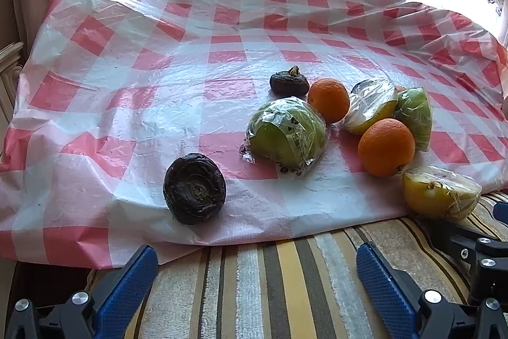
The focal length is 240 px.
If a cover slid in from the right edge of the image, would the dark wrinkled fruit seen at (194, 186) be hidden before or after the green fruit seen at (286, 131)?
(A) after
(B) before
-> (A)
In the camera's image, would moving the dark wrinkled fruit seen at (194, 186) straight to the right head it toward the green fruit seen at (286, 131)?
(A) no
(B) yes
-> (B)
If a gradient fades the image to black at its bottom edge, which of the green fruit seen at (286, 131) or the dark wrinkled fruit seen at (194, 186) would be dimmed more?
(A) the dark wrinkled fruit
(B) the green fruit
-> (A)
